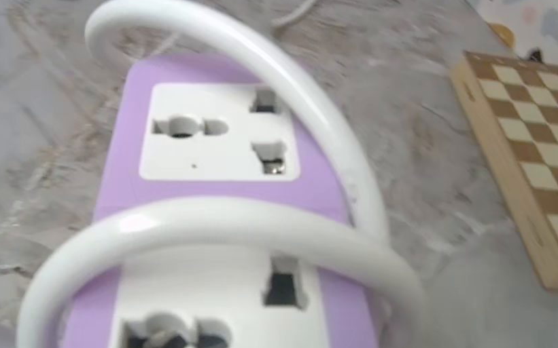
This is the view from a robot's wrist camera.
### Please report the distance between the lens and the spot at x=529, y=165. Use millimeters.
416 mm.

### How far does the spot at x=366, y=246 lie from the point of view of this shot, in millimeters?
75 mm.

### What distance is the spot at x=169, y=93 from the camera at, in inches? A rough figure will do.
4 in.

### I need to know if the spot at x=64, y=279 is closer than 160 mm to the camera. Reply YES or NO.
YES.

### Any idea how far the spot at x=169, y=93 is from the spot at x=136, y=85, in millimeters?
8 mm.

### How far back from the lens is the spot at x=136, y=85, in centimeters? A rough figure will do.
11 cm.

